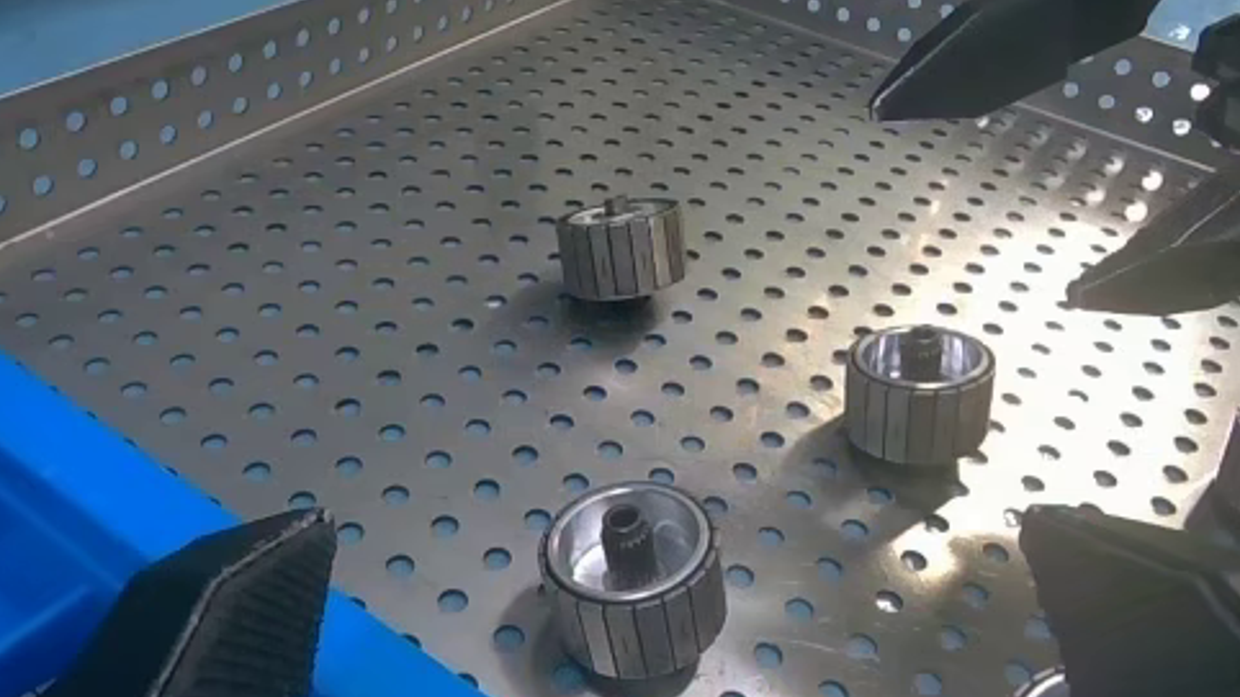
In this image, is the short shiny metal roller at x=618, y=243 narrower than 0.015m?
no

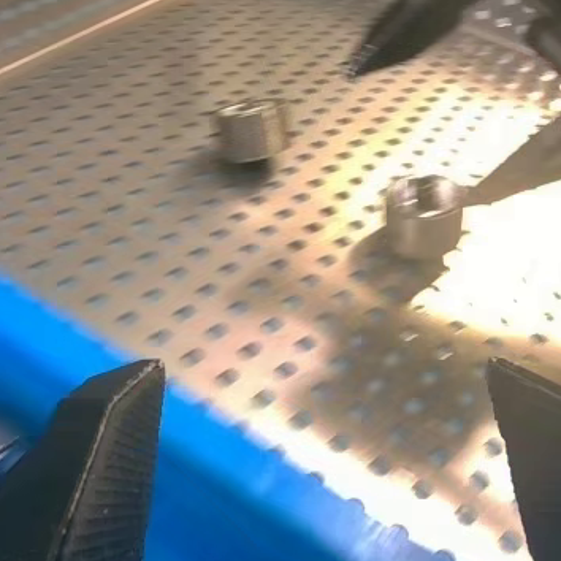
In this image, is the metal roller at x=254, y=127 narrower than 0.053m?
yes

